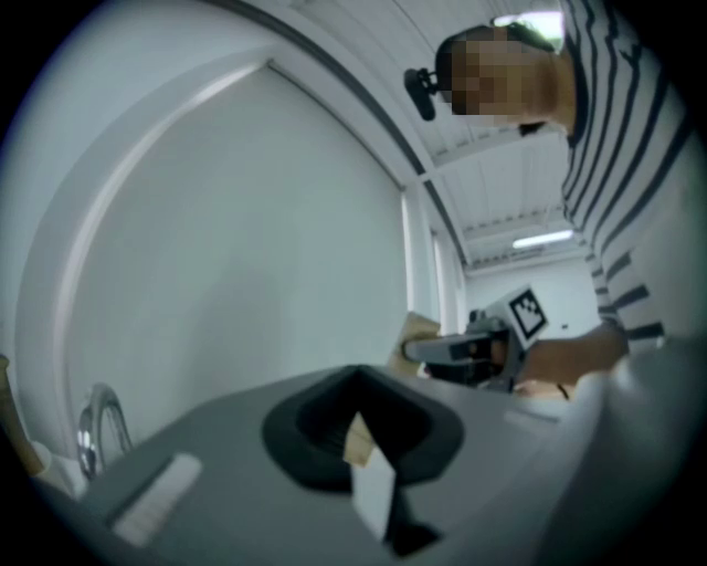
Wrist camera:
Query: Compared with pixel <284, 325>, is pixel <227, 263> farther from the camera?
Result: no
Query: Compared with pixel <337, 243>, is pixel <362, 260> farther from the camera?
Result: yes
Query: Pixel <263, 354> is how far from the camera? Tell me briefly.
Result: It's about 40.5 cm away.
